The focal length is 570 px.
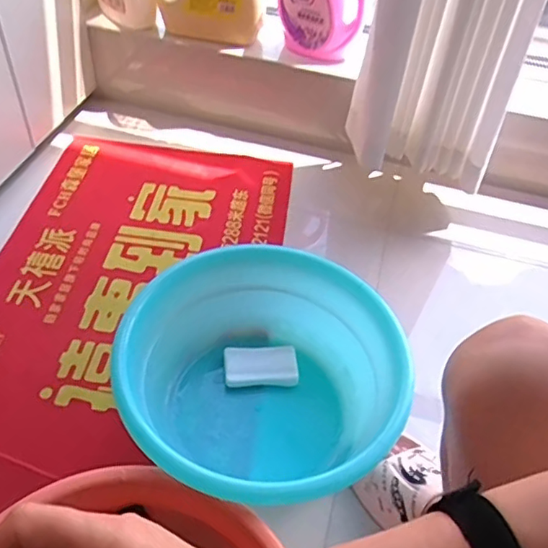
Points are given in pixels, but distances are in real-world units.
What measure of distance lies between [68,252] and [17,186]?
0.237m

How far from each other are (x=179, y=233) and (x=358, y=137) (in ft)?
1.394

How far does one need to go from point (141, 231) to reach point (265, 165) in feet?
1.133

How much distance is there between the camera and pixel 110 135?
4.386 ft

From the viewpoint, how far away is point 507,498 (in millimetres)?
277

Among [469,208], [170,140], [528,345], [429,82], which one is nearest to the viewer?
[528,345]

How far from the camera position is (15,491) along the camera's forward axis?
2.382ft

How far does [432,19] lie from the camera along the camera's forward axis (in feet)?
3.399

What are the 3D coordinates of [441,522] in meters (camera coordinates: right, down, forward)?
(0.081, 0.120, 0.274)

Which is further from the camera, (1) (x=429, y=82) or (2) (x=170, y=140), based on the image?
(2) (x=170, y=140)

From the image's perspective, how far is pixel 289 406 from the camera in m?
0.848

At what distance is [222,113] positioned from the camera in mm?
1468

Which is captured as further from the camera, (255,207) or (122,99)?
(122,99)

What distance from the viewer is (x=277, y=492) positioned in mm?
604

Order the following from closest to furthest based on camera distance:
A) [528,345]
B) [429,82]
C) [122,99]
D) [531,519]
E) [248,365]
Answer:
[531,519]
[528,345]
[248,365]
[429,82]
[122,99]

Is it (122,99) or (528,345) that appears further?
(122,99)

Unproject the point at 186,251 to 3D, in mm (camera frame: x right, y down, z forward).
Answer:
(-166, -43, 1072)

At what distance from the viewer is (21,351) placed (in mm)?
884

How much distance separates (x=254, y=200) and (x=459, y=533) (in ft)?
3.192

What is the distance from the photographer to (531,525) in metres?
0.261

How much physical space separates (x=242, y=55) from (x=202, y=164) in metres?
0.276

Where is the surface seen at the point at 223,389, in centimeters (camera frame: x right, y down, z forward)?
(-7.6, 17.5, 85.3)

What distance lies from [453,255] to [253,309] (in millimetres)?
477
